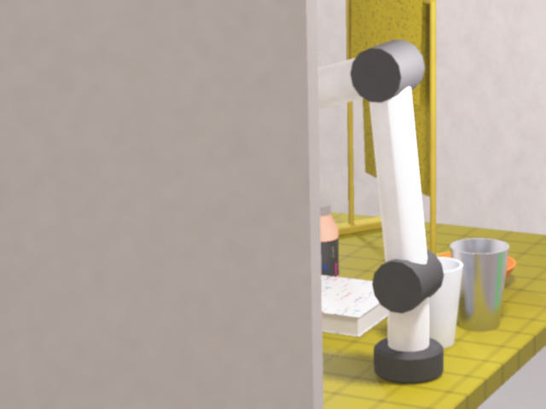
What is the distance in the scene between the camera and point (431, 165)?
234.4 cm

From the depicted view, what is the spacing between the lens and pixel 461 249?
2.116m

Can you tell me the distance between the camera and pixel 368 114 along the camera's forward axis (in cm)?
250.1

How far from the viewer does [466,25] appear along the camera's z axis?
4.729m

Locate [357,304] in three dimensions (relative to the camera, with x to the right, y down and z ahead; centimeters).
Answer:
(10.9, 12.9, 212.2)

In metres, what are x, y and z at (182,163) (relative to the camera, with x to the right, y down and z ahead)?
(-0.082, -0.038, 1.497)

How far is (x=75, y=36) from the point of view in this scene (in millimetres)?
1521

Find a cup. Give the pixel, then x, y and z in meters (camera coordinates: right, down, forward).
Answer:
(480, 282), at (0.260, 0.098, 2.064)

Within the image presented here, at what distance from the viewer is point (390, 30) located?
2382 mm

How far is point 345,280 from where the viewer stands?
2226mm

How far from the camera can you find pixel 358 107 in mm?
5116

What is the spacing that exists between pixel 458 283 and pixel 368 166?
54.0 cm

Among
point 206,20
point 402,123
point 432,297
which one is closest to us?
point 206,20

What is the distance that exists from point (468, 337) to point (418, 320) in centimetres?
17.8

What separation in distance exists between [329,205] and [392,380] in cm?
41.4

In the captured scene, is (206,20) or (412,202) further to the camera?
(412,202)

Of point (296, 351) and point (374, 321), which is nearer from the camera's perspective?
point (296, 351)

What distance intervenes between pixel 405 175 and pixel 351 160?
2.210 ft
